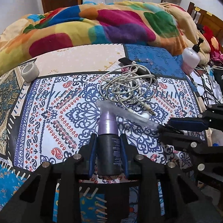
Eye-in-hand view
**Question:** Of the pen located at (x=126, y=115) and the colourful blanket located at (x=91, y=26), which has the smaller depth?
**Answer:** The pen, by the look of it.

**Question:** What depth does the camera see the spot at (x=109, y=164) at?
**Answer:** The depth is 92 mm.

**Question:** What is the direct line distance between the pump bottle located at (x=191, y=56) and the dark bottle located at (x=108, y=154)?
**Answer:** Roughly 368 mm in a straight line.

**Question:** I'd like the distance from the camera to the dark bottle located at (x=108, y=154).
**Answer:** I'd say 97 mm.

